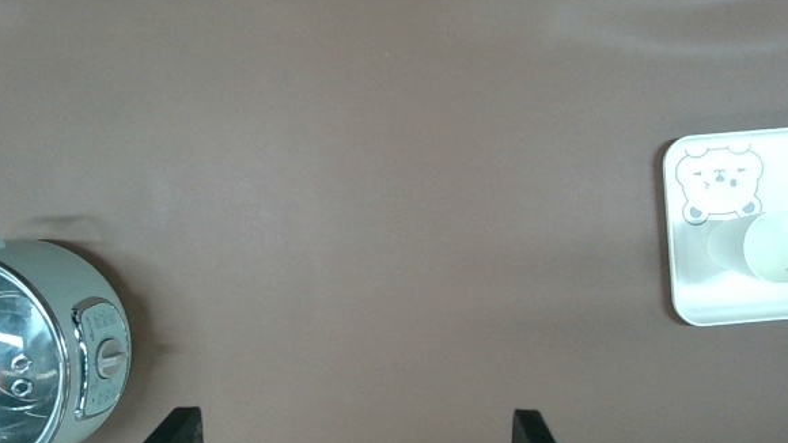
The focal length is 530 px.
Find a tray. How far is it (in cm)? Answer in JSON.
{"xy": [728, 181], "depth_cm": 61.0}
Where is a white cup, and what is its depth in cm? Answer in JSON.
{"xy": [771, 246], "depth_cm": 51.6}
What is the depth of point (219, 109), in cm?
61.8
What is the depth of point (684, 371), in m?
0.617
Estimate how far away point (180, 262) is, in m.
0.621
